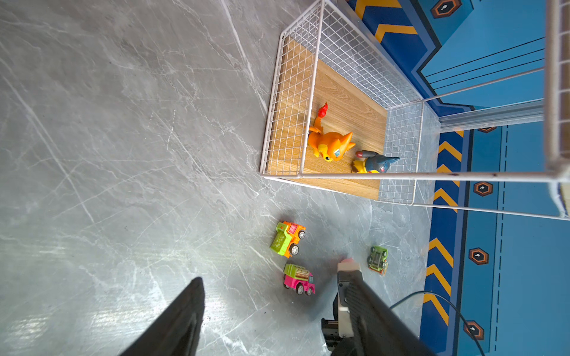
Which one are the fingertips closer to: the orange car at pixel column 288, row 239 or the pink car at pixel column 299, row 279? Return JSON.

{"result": "orange car"}

